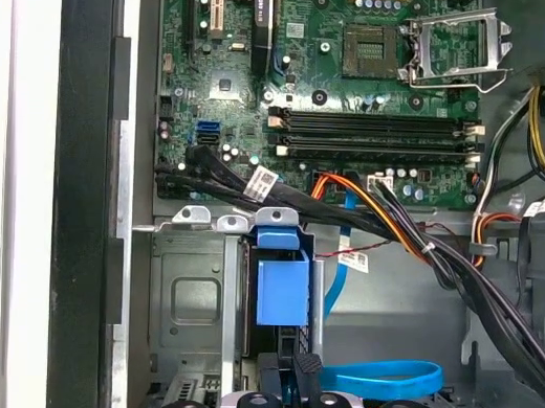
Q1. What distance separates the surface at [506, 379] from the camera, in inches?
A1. 11.2 inches

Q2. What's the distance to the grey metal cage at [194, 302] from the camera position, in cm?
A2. 31.5 centimeters

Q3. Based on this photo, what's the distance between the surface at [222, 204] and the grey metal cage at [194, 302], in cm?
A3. 7.9 centimeters

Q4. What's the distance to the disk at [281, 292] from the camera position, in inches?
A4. 6.6 inches

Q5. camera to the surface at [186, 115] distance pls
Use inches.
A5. 12.1 inches

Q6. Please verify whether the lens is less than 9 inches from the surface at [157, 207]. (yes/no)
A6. No

